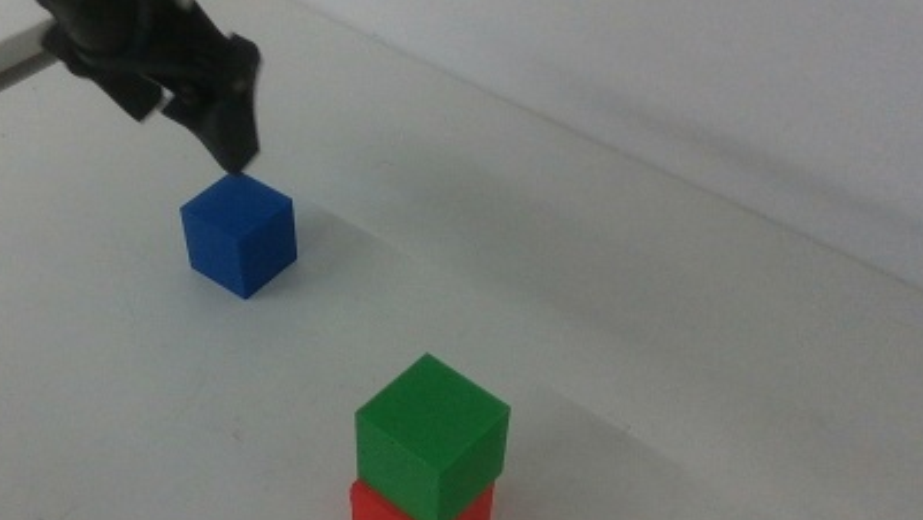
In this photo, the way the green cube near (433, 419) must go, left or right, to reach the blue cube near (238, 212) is left.
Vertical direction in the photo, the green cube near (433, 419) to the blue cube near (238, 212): up.
